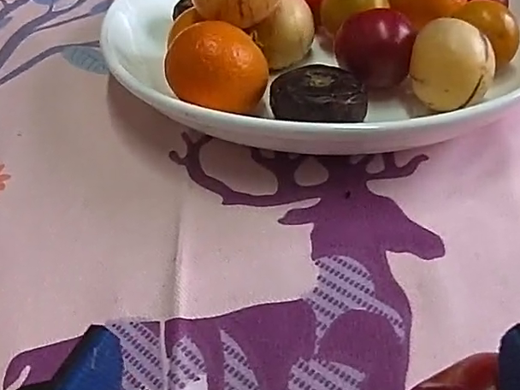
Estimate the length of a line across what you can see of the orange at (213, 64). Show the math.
Physical size ~ 4.4 cm
Opposite edges: (167, 49), (267, 83)
Size in the image = sqrt((267 - 167)**2 + (83 - 49)**2) = 106 px
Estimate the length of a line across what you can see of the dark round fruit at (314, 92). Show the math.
Physical size ~ 4.0 cm
Opposite edges: (268, 91), (367, 95)
Size in the image = sqrt((367 - 268)**2 + (95 - 91)**2) = 99 px
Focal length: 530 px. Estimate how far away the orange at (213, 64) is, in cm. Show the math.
Distance from the camera = focal length * physical size / size in the image = 530 * 4.4 / 106 = 22.0 cm
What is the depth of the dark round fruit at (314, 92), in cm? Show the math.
Distance from the camera = focal length * physical size / size in the image = 530 * 4.0 / 99 = 21.4 cm
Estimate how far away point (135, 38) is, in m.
0.270
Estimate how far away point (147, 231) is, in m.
0.201
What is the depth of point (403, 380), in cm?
15.5
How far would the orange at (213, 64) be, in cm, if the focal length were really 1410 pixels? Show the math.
Distance from the camera = focal length * physical size / size in the image = 1410 * 4.4 / 106 = 58.5 cm
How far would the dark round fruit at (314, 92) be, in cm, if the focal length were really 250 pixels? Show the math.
Distance from the camera = focal length * physical size / size in the image = 250 * 4.0 / 99 = 10.1 cm
